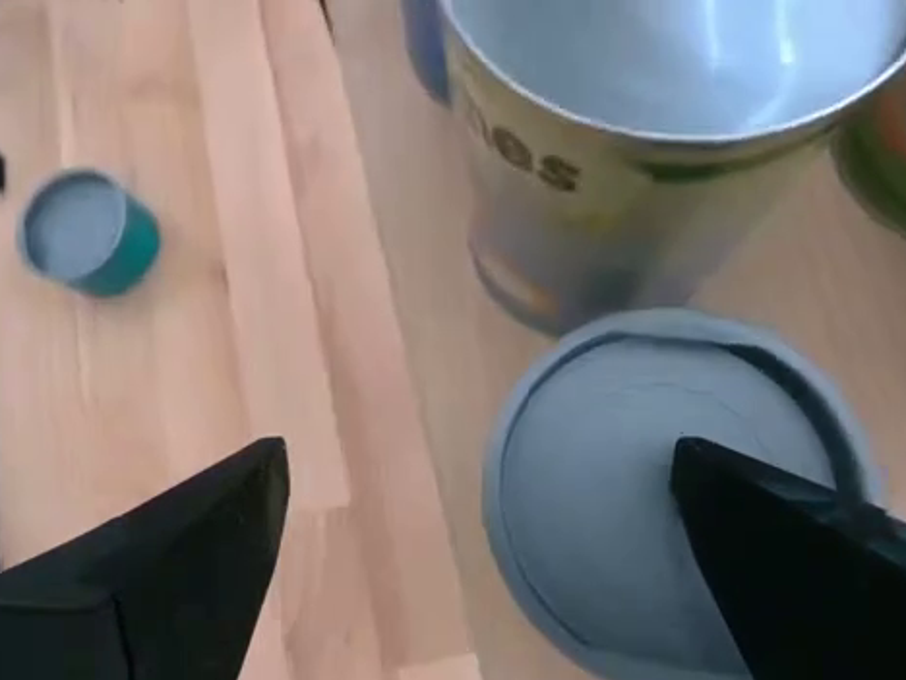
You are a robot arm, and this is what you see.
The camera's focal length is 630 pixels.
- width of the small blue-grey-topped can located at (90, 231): 7 cm
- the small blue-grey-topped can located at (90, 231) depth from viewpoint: 34 cm
